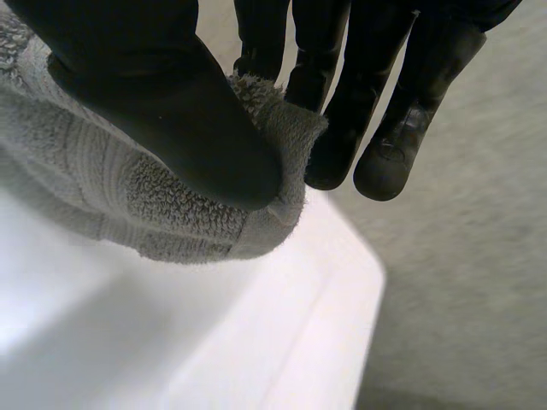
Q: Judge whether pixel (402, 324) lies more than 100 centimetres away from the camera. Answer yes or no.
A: no
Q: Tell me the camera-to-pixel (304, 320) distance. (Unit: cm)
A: 52 centimetres
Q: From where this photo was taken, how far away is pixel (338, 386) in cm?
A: 50 centimetres
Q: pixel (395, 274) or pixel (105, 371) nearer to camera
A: pixel (105, 371)
